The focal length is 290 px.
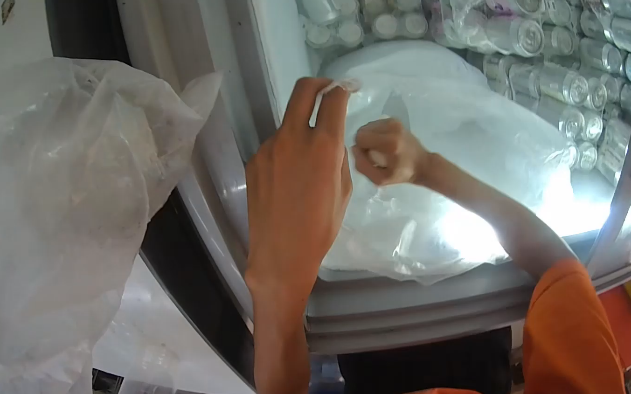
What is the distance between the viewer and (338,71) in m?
0.687

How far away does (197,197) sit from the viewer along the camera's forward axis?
18.2 centimetres

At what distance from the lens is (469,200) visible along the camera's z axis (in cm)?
29.9

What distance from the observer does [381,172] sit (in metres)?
0.312

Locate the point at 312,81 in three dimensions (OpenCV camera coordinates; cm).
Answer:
(-0.2, -7.3, 17.1)

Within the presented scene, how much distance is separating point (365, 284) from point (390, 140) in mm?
177

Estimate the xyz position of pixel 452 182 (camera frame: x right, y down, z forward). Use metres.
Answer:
(0.160, -0.020, 0.309)

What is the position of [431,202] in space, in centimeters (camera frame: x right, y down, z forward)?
(14.5, 0.5, 33.9)

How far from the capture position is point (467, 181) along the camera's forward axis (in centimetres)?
30.2

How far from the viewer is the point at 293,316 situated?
0.187 metres

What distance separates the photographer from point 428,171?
0.319 m

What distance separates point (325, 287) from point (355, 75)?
21.18 inches

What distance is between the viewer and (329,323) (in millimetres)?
294

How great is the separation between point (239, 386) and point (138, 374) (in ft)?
0.440

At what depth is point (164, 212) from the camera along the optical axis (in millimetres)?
284
